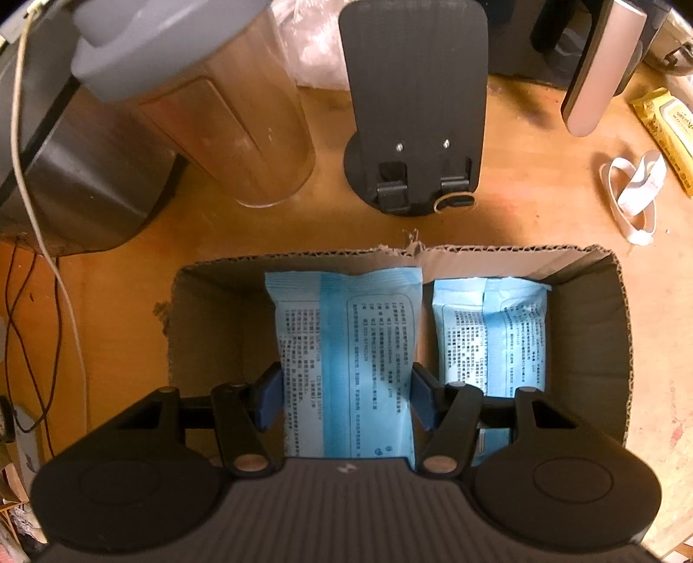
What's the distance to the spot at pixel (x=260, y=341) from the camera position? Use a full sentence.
The spot at pixel (x=260, y=341) has a depth from the camera of 20 cm.
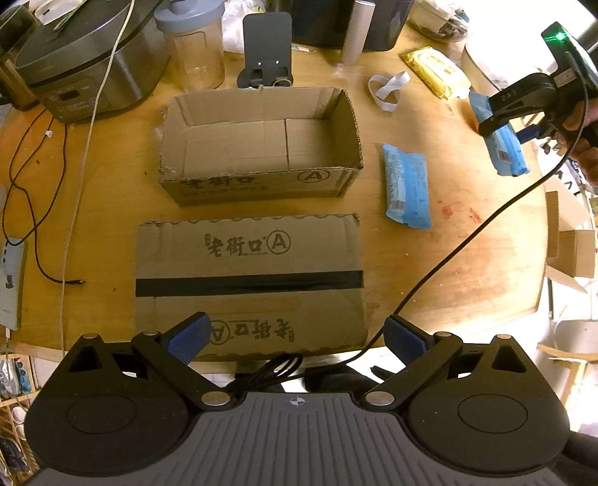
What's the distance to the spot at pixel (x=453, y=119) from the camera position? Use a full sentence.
The spot at pixel (x=453, y=119) has a depth from the camera of 42 cm.
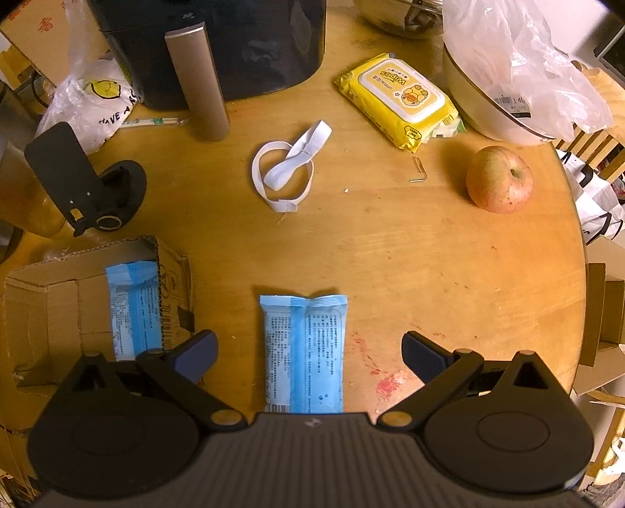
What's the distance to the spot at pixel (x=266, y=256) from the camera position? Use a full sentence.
The spot at pixel (x=266, y=256) has a depth from the camera of 26 cm.
